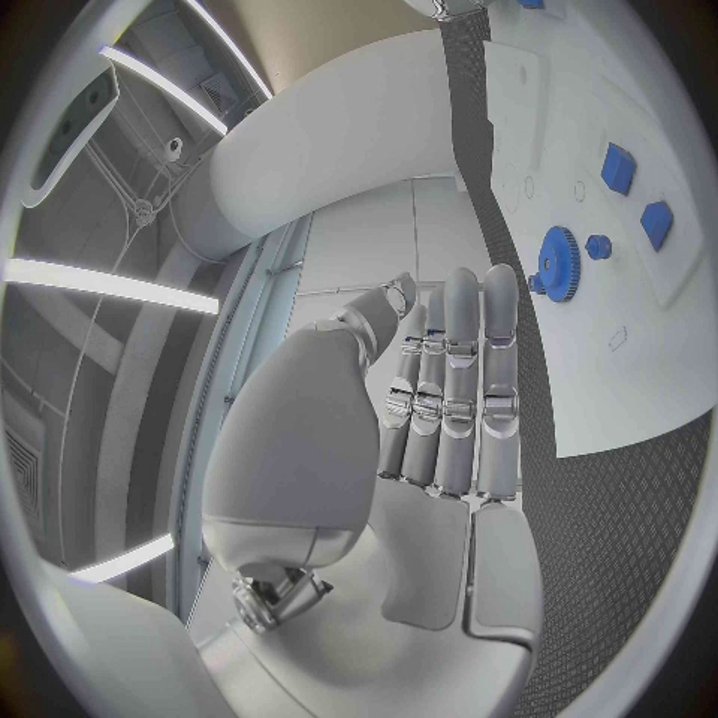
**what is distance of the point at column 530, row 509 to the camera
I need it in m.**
0.22

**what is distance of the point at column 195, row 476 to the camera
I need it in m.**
1.26

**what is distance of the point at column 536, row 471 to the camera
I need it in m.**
0.22

